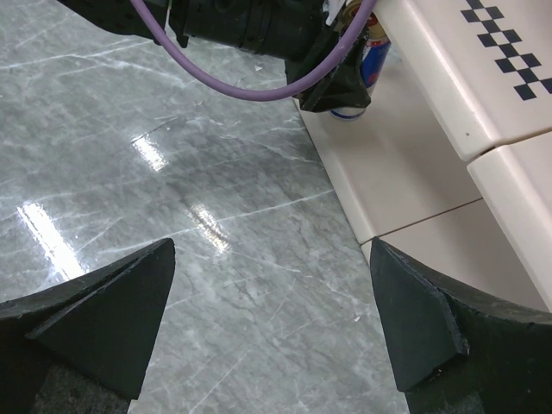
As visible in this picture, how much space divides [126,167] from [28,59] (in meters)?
0.21

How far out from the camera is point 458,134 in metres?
0.22

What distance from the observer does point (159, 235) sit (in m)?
0.39

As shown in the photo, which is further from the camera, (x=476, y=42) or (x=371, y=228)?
(x=371, y=228)

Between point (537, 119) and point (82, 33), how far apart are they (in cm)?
54.5

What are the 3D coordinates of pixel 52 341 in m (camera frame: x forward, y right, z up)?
(0.072, -0.050, -0.029)

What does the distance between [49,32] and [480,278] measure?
0.65 metres

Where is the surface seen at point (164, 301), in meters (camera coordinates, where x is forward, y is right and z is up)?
(0.137, -0.048, -0.039)

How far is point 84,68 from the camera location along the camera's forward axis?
1.479ft

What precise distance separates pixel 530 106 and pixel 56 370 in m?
0.28

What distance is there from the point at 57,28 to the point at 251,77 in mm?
277

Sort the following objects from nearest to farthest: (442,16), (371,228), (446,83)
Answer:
(446,83)
(442,16)
(371,228)

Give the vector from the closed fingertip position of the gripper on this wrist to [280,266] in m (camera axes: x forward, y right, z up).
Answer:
(0.245, 0.003, -0.053)

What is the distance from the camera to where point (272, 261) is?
0.39 meters

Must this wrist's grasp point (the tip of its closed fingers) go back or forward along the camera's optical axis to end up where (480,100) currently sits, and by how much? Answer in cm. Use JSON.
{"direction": "forward", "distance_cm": 6.9}

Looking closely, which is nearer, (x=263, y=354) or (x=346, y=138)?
(x=263, y=354)

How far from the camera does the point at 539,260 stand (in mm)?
195

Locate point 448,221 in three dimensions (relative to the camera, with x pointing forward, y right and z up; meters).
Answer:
(0.418, 0.205, -0.020)

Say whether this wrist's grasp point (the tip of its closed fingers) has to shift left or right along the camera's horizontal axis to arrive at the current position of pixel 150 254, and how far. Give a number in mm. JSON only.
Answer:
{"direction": "left", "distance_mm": 43}

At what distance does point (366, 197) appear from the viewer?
412 mm

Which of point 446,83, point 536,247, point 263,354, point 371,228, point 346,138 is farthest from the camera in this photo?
point 346,138

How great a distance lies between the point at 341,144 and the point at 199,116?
0.19 m

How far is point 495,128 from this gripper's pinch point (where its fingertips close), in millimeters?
167

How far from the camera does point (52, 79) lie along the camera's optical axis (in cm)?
43.8

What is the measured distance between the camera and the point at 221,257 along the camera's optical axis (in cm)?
38.8

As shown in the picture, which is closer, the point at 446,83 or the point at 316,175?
the point at 446,83

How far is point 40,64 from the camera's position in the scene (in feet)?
1.46
